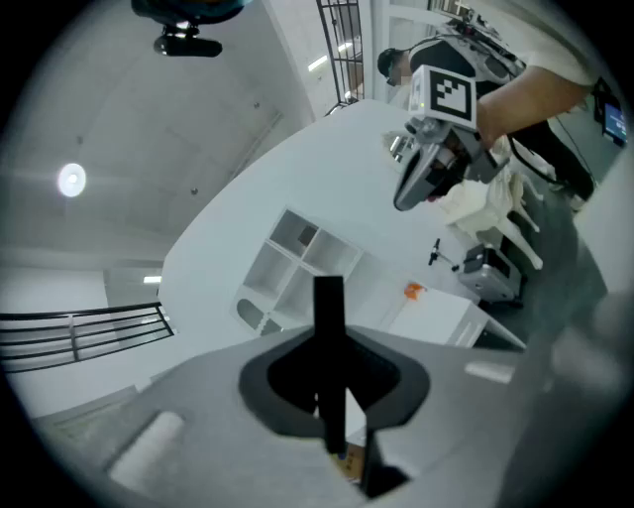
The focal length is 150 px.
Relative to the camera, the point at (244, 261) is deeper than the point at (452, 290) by 0.5 m.
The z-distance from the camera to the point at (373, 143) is 1.3 m.
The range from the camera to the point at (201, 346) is 1.6 m.
